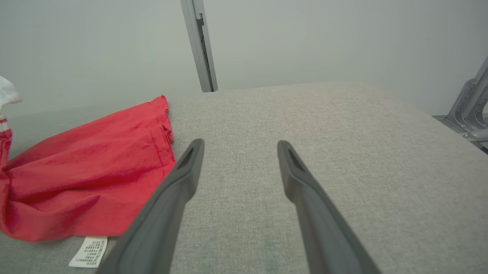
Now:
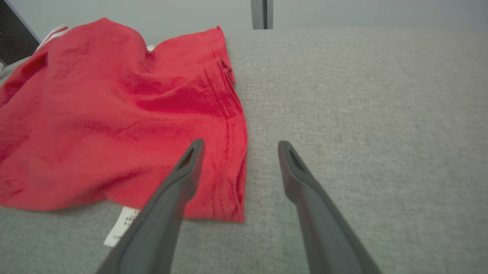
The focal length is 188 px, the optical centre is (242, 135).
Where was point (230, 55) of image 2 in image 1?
[172, 118]
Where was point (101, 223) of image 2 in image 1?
[67, 254]
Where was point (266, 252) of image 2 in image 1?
[185, 248]
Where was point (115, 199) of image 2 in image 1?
[80, 232]
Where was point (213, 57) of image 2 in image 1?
[157, 121]
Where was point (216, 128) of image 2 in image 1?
[155, 174]
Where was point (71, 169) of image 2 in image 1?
[44, 216]
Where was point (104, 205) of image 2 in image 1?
[69, 241]
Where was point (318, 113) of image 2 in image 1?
[227, 154]
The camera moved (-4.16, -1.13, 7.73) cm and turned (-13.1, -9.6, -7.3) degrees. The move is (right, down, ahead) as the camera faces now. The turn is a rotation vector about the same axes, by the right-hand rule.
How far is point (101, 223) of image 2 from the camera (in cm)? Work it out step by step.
In image 1: (67, 254)
Lens distortion: too large to triangulate
Estimated depth ≈ 11.7 cm
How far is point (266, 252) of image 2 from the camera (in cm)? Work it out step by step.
In image 1: (185, 248)
Lens distortion: small
Without the rotation = (185, 248) rotated by (13.1, 9.6, 7.3) degrees = (212, 188)
Disparity in y = 188 - 252 = -64 px
Pixels from centre = 188 - 135 = 53 px
Depth = (focal length * move down - pixels from centre * move ahead) / disparity = (188 * (-1.13) - 53 * 7.73) / (-64) = (-212.44 - 409.69) / (-64) = -622.13 / (-64) = 9.7 cm
